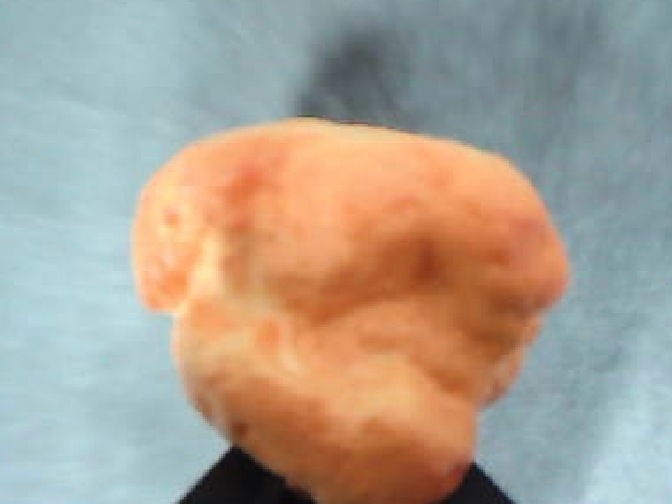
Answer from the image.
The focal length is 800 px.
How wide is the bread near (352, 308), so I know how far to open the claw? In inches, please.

around 2.0 inches

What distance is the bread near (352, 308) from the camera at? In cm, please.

around 8.8 centimeters

